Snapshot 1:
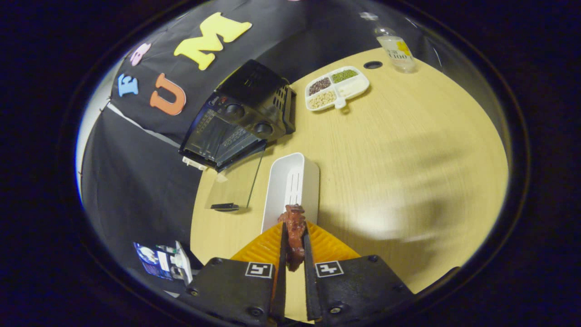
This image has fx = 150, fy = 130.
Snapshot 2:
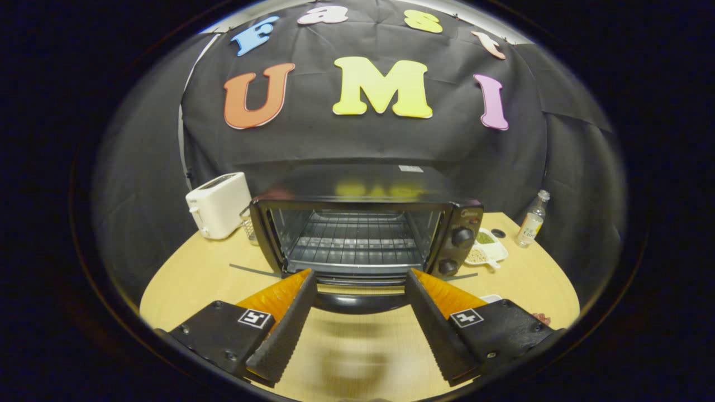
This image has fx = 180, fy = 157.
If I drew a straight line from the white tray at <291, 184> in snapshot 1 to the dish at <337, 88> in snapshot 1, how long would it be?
It comes to 10.2 inches.
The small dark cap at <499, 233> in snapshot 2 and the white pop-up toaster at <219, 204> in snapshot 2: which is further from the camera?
The small dark cap, it's more distant.
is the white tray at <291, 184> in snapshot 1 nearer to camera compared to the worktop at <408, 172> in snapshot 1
no
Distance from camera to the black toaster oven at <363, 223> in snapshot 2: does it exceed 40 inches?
no
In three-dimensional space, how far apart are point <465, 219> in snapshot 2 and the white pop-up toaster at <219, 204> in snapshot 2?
Estimated: 21.6 inches.
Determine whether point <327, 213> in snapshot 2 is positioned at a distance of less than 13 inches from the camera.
no
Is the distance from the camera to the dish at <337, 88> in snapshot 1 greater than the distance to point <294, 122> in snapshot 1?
no
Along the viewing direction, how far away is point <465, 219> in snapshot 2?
I'd say 8.6 inches.
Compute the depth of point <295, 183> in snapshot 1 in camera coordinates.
Depth: 9.7 inches.
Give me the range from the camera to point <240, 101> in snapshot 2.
Its depth is about 17.7 inches.
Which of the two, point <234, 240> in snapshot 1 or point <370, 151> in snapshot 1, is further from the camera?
I'd go with point <234, 240> in snapshot 1.
